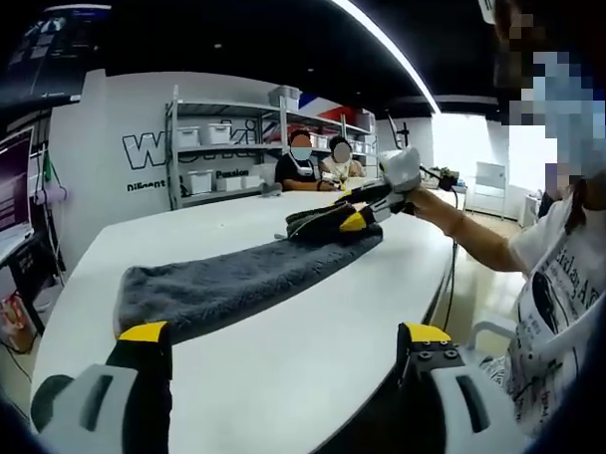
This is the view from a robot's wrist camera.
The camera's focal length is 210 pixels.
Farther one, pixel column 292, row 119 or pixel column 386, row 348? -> pixel column 292, row 119
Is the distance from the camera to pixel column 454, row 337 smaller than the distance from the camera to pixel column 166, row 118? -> yes
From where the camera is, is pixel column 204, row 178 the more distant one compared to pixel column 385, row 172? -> yes
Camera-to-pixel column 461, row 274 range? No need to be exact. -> roughly 1.8 meters
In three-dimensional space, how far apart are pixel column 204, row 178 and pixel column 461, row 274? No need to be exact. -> roughly 3.2 meters
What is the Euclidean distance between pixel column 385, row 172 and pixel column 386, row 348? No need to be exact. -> roughly 0.3 meters
